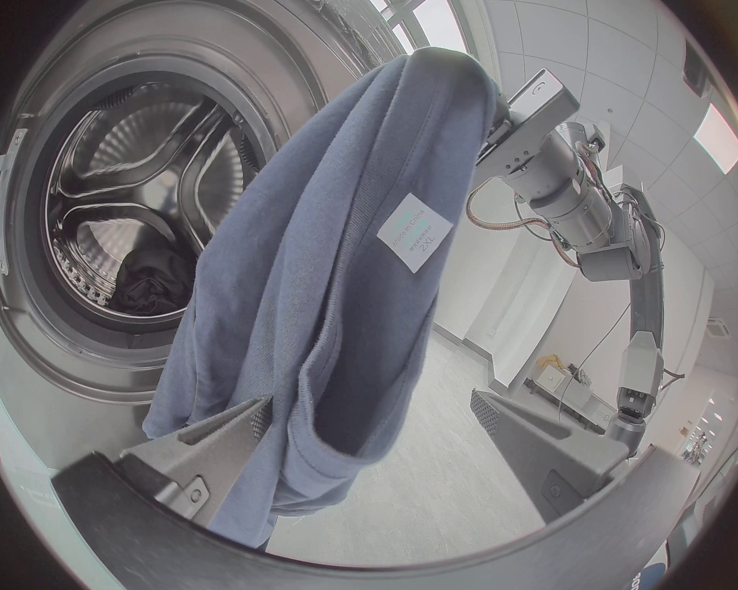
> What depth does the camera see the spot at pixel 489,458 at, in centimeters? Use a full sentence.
From where the picture was taken, the spot at pixel 489,458 is about 63.0 centimeters away.
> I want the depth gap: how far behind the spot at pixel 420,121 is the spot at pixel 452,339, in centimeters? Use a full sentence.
Taking the spot at pixel 420,121 as the reference, the spot at pixel 452,339 is farther away by 219.7 centimeters.
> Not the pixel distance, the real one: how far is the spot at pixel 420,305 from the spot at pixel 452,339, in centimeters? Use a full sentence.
The actual distance between the spot at pixel 420,305 and the spot at pixel 452,339 is close to 244.9 centimeters.
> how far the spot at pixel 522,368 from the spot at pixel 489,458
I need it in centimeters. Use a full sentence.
The actual distance between the spot at pixel 522,368 and the spot at pixel 489,458 is close to 104.7 centimeters.
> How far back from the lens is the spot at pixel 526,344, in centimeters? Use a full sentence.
The camera sees the spot at pixel 526,344 at a depth of 135.5 centimeters.
